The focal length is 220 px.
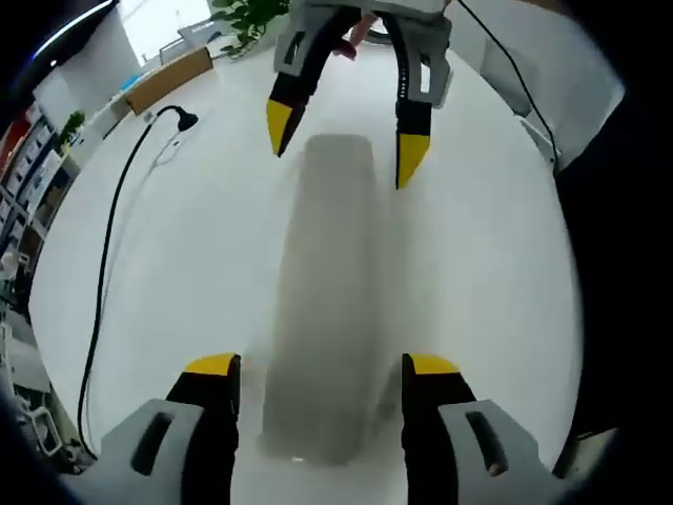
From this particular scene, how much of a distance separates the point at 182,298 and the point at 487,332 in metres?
0.233

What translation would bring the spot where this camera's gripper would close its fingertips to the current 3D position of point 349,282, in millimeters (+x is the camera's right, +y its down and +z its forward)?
(16, -32, 22)

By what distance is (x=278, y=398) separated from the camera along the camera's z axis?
0.116 m

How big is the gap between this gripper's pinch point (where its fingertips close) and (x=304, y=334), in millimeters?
16

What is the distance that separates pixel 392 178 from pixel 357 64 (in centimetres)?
34.8

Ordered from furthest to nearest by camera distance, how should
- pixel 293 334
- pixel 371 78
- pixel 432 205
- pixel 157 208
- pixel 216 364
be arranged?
pixel 371 78 > pixel 157 208 > pixel 432 205 > pixel 293 334 > pixel 216 364

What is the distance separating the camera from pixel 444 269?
14.5 cm

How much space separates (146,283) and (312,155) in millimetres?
202

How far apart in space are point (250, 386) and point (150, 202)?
23.2cm

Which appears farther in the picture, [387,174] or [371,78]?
[371,78]

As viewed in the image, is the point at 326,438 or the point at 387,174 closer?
the point at 326,438

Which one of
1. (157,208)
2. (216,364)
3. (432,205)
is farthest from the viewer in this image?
(157,208)

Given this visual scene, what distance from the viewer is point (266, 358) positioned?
0.128 metres

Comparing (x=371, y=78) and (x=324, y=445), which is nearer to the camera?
(x=324, y=445)

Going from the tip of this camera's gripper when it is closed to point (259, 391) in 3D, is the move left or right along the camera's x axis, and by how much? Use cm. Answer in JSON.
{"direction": "left", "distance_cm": 4.2}

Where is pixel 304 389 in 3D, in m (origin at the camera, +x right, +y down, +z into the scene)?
(-0.015, 0.083, 0.118)

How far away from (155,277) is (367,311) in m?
0.184

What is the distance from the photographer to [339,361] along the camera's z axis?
12.5 cm

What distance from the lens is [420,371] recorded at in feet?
0.278

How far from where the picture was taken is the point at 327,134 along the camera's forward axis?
0.702ft

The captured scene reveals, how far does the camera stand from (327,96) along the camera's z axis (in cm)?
25.7

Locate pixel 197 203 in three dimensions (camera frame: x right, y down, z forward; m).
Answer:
(-0.129, -0.050, 0.186)

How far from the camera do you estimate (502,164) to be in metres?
0.193

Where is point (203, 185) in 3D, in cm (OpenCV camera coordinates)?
(-13.0, -7.1, 19.6)

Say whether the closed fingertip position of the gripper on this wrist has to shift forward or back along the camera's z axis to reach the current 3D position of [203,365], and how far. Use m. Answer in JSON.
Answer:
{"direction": "back", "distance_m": 0.043}

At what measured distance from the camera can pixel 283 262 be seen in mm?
155
